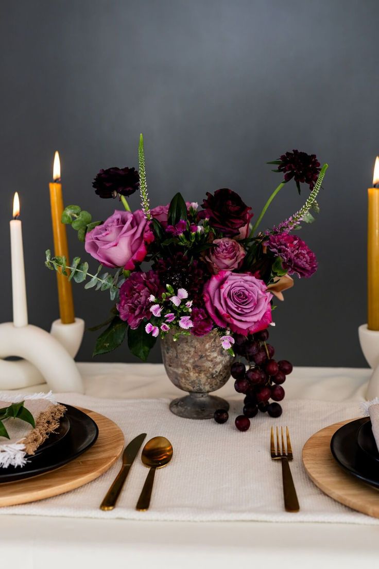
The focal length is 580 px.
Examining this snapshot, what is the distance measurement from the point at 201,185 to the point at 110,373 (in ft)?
3.43

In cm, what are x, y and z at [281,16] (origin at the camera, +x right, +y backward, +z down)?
(31, -190, -89)

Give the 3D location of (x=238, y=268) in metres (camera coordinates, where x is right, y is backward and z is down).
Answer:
(0.07, -0.81, -0.02)

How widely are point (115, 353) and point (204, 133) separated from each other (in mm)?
876

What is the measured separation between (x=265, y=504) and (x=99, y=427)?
0.26 m

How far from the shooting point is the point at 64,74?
1974 mm

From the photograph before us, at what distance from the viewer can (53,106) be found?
199 centimetres

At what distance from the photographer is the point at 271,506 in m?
0.60

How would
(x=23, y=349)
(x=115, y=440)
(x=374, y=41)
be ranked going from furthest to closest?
(x=374, y=41)
(x=23, y=349)
(x=115, y=440)

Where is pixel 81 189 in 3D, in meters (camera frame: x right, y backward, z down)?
(-0.38, -2.02, -0.33)

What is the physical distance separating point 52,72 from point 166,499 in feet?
5.63

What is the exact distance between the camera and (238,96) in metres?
1.96

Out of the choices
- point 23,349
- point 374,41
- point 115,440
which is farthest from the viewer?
point 374,41

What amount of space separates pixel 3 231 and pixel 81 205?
0.30 meters

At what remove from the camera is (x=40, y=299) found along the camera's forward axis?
6.97 feet

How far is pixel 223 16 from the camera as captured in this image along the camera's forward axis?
75.2 inches

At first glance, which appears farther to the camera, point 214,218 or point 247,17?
point 247,17

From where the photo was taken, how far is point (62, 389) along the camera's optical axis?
38.9 inches

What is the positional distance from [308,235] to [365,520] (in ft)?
4.99

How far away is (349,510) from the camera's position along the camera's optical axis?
1.92ft

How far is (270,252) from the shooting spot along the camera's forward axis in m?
0.82

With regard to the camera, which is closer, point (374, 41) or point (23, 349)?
point (23, 349)

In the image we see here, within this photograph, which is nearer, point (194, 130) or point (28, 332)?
point (28, 332)
